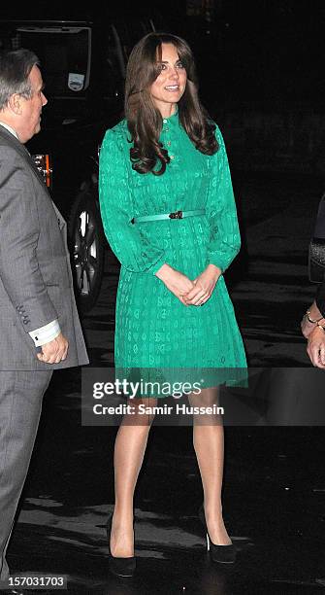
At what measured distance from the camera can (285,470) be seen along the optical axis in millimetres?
9609

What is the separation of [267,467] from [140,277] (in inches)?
90.3

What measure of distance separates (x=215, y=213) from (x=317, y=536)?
1.48 m

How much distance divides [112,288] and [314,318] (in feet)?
32.4

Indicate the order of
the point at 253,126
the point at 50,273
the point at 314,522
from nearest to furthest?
the point at 50,273 → the point at 314,522 → the point at 253,126

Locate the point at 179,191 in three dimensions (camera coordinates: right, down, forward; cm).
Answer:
(7, -41, 759)

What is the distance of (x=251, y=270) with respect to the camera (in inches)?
702

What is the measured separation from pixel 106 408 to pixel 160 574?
3987 mm

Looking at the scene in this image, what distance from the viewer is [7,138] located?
6.57 m

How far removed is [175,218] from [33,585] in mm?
1509

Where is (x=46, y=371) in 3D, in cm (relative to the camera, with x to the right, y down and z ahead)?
(-41, 26, 681)

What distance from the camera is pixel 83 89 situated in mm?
15710

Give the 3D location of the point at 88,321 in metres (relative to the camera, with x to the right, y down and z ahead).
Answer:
(-0.55, 0.18, 14.47)

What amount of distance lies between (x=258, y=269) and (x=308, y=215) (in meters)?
5.18

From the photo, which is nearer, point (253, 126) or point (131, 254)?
point (131, 254)

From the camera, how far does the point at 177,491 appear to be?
9.11m

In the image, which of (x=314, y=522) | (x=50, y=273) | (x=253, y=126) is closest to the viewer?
(x=50, y=273)

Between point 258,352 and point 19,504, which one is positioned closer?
point 19,504

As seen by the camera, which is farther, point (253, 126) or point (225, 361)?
point (253, 126)

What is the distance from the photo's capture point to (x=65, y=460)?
9.85 m

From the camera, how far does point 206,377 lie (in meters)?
7.68

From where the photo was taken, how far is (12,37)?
16480 mm

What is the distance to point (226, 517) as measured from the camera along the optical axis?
8.59 metres
